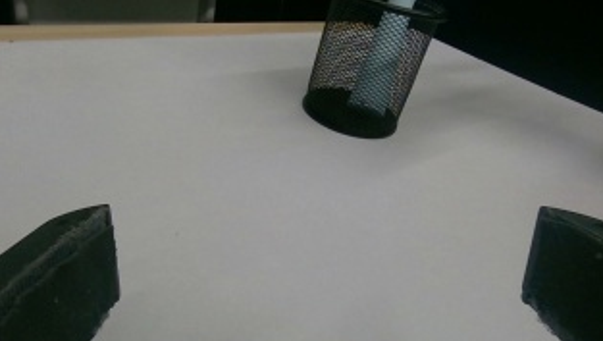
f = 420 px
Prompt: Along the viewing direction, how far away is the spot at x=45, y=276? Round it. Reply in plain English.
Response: I'd say 2 inches.

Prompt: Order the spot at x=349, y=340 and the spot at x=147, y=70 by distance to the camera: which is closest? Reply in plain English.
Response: That would be the spot at x=349, y=340.

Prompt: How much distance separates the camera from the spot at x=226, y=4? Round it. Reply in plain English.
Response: Its depth is about 79 inches.

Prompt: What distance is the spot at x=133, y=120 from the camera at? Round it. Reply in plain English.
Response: Looks like 11 inches.

